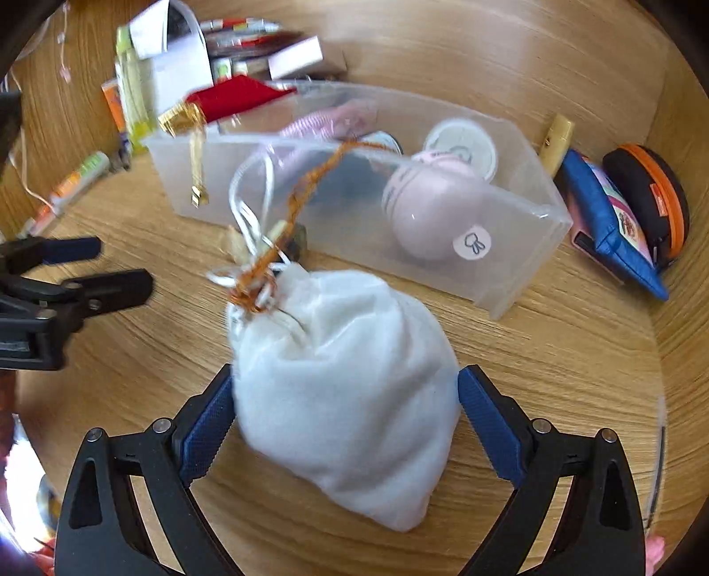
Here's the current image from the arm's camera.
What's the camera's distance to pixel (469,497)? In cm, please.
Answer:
8.9 cm
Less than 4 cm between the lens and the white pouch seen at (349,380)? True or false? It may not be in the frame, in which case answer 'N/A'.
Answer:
false
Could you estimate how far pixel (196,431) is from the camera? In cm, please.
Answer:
6.3 cm
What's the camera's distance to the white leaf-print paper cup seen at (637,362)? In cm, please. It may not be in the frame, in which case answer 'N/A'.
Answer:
N/A
